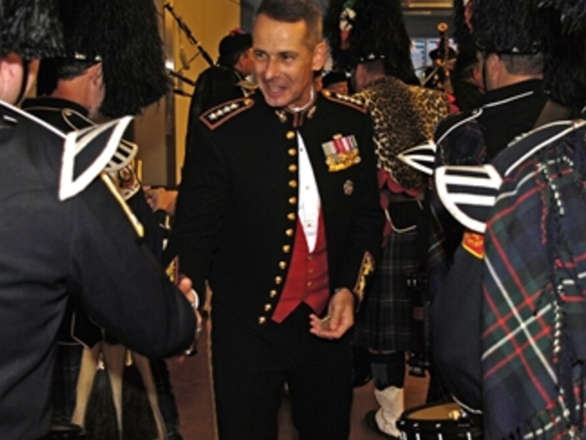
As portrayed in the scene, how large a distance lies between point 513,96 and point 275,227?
2.57 ft

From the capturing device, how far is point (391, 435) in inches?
190

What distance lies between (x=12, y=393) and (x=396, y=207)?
3280mm

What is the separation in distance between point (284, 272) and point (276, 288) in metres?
0.05

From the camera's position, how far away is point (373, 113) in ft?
15.6

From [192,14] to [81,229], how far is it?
347 inches

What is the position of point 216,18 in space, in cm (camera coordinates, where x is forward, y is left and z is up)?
(1167, 87, 228)

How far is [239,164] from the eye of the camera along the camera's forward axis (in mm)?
3012

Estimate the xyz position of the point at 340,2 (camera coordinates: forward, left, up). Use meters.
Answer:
(6.43, -0.29, 1.35)

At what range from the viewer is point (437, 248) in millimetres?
2741

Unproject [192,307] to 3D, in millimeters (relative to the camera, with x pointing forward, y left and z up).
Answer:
(2007, 195, -170)

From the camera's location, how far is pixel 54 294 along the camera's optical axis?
1692 millimetres

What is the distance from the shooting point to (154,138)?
9031 millimetres

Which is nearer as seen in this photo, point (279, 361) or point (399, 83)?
point (279, 361)

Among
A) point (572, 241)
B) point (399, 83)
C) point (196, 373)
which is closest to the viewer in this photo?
point (572, 241)

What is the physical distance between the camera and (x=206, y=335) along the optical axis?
6443 mm

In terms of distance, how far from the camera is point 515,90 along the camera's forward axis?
2.99 m

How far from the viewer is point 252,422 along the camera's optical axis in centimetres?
294

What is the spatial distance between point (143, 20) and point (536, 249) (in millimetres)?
2275

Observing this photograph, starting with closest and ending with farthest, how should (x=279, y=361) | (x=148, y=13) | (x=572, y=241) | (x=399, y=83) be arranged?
1. (x=572, y=241)
2. (x=279, y=361)
3. (x=148, y=13)
4. (x=399, y=83)

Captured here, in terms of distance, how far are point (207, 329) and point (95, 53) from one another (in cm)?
348

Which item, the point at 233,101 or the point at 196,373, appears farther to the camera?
the point at 196,373

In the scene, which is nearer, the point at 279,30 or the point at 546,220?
the point at 546,220
